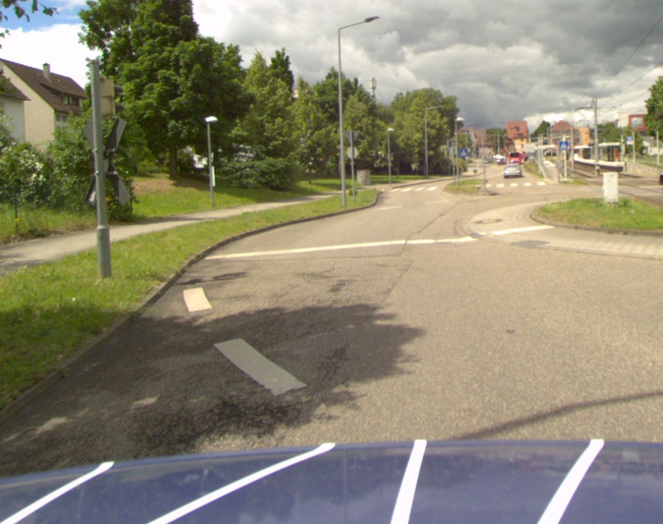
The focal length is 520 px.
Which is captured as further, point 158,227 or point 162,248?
point 158,227

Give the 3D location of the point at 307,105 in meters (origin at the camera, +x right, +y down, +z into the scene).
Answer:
(-1.67, -12.16, 40.32)

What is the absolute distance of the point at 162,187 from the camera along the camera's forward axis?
27.9 metres

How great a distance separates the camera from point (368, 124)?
47.8 metres

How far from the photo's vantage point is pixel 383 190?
3943 centimetres

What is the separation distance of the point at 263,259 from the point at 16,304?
5011mm

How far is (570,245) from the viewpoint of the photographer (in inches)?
364

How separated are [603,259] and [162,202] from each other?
2041 cm

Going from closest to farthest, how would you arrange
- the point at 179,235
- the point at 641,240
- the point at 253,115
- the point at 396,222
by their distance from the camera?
the point at 641,240, the point at 179,235, the point at 396,222, the point at 253,115

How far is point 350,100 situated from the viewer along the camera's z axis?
2137 inches

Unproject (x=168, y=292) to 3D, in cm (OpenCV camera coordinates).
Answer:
(-238, 41, 872)

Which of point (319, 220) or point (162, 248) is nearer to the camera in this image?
point (162, 248)

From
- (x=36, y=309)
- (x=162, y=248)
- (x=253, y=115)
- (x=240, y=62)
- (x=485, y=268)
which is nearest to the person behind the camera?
(x=36, y=309)

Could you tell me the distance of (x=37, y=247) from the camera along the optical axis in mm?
13549

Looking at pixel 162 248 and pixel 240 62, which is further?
pixel 240 62

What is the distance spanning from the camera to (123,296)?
769cm

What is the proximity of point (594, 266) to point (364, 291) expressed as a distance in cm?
356

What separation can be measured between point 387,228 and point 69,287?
926cm

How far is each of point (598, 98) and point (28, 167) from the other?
5031 cm

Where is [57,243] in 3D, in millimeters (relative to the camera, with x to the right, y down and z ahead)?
(-6460, -578, 14142)

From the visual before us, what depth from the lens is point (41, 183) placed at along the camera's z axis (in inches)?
728

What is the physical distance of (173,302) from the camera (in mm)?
7962

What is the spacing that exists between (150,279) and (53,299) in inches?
67.0
